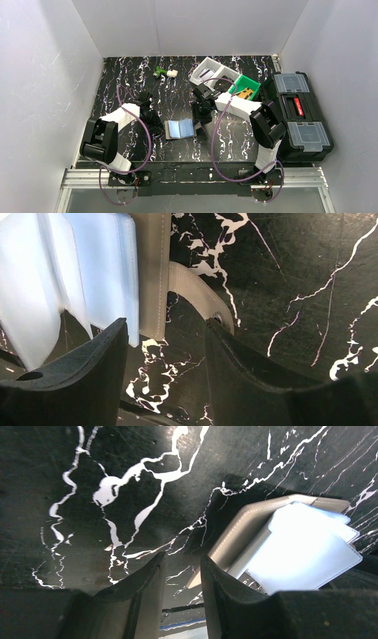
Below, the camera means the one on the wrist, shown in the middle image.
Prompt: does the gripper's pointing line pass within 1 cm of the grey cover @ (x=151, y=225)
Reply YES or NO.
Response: NO

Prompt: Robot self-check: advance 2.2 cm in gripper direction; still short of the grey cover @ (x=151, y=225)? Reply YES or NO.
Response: YES

